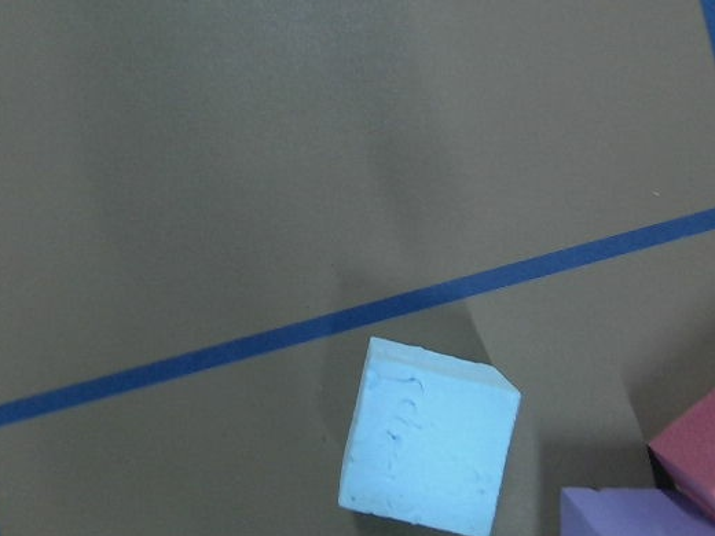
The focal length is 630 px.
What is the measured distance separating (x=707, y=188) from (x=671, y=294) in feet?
0.166

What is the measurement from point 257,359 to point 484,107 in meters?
0.151

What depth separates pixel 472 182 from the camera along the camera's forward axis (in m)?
0.280

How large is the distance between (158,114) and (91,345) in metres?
0.108

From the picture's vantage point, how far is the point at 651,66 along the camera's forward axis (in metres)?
0.276

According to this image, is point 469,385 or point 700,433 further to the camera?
point 700,433

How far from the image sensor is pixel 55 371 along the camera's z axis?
0.292 metres

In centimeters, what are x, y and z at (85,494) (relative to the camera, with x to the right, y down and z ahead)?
(-12.3, 10.2, 29.3)

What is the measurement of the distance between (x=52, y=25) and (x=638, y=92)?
266 mm

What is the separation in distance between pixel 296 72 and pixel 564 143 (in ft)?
0.408

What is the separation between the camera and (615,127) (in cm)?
27.7

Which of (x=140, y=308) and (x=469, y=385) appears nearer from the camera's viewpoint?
(x=469, y=385)

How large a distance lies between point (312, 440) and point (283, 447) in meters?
0.013

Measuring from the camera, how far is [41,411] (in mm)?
293

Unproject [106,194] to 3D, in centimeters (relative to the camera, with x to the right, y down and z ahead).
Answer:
(-11.3, -3.3, 29.2)

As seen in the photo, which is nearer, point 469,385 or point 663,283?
point 469,385

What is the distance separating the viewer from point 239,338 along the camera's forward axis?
11.26 inches

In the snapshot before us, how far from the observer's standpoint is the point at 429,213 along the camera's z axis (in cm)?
28.1

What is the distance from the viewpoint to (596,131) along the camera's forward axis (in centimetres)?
27.7

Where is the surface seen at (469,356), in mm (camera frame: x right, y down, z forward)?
(50, 40, 282)

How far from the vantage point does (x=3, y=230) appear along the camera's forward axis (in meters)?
0.293
